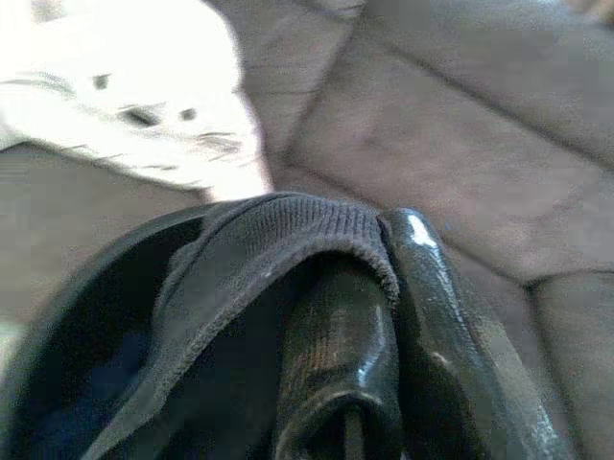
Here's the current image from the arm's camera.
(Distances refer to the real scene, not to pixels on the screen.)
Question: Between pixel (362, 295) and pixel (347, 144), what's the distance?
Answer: Approx. 32.2 inches.

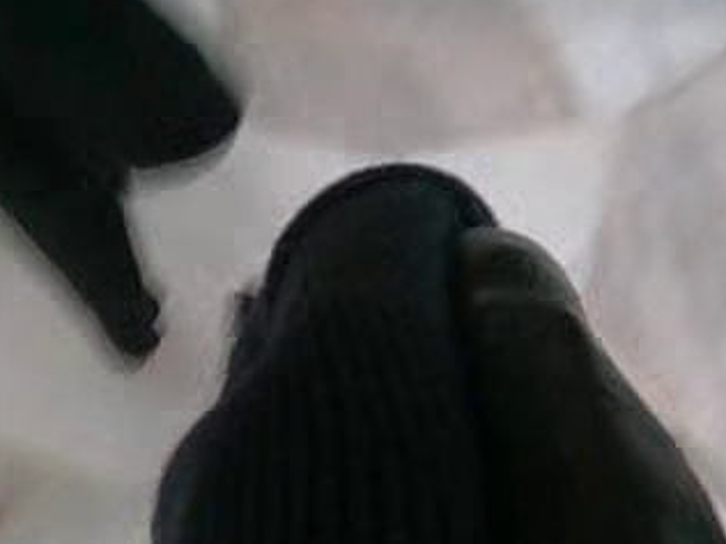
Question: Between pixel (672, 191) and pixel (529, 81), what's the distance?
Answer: Approx. 5.6 inches.

